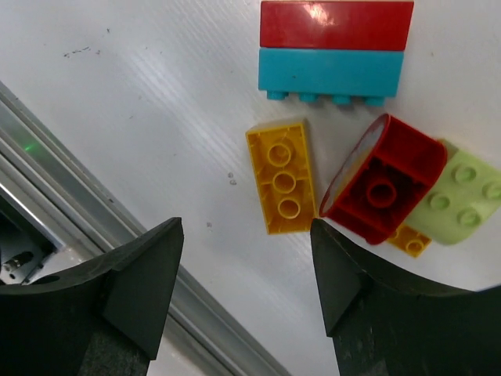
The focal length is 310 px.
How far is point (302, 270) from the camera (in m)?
0.218
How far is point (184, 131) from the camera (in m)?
0.199
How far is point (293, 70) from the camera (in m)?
0.142
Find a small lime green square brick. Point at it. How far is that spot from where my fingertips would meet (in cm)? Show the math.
Where the fingertips would meet: at (245, 225), depth ~ 14.9 cm
Small lime green square brick: at (463, 197), depth ~ 13.9 cm
Ahead = object depth - fingertip depth = 13.9 - 14.9 = -1.0 cm
Right of the fingertips ~ 10.0 cm
Down from the fingertips ~ -1.4 cm
Distance = sqrt(ahead**2 + right**2 + down**2) = sqrt((-1.0)**2 + 10.0**2 + (-1.4)**2) = 10.1 cm
